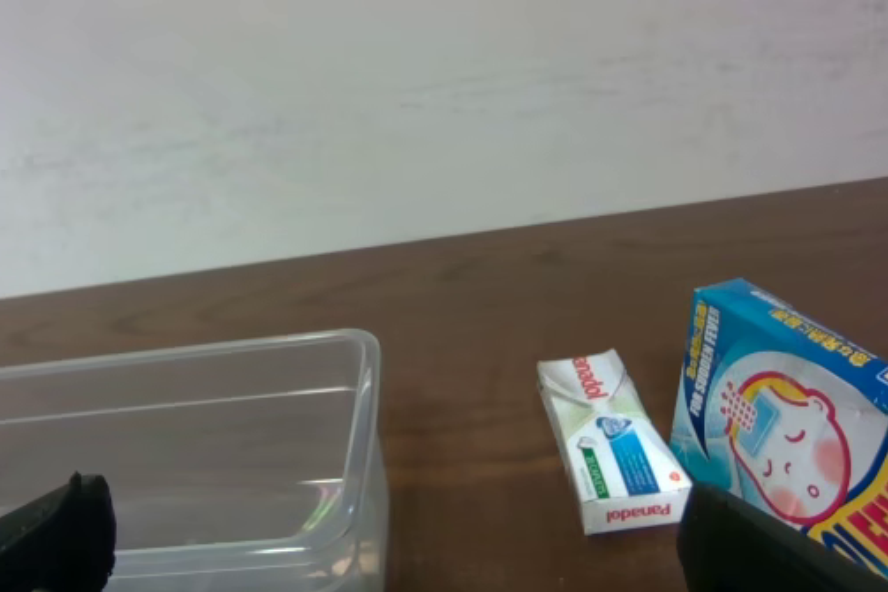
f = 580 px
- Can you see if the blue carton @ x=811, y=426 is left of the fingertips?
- No.
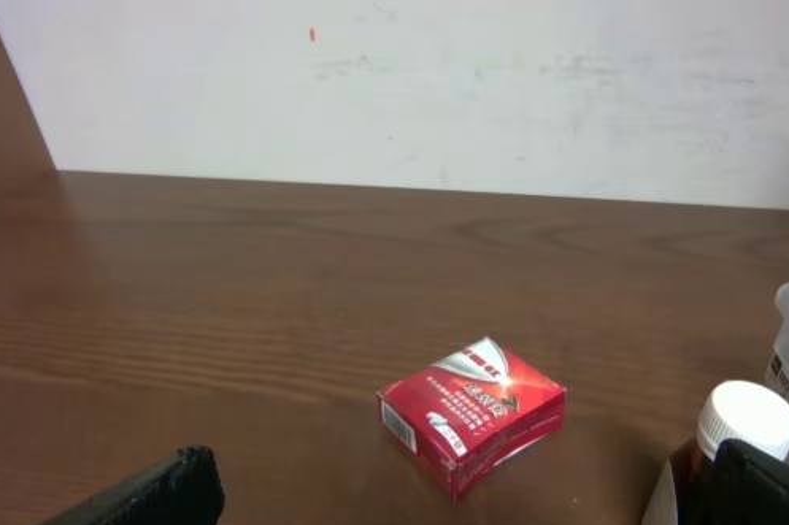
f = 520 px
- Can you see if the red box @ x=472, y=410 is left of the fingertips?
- No.
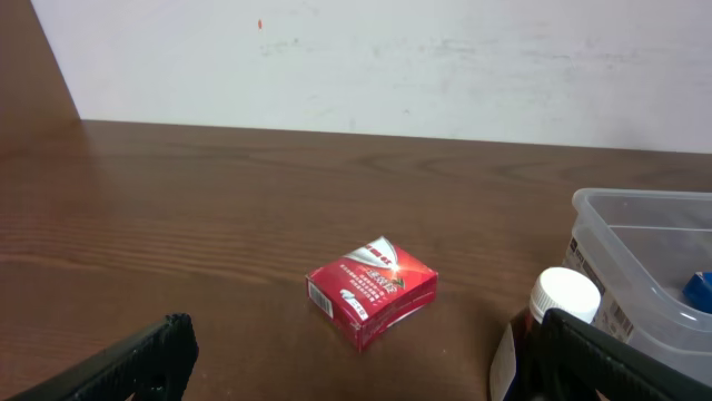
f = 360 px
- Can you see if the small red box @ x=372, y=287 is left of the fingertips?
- No.
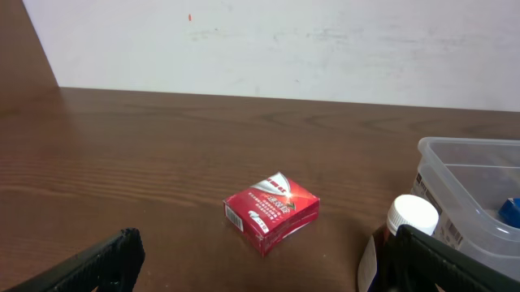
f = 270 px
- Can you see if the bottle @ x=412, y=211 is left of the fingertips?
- No.
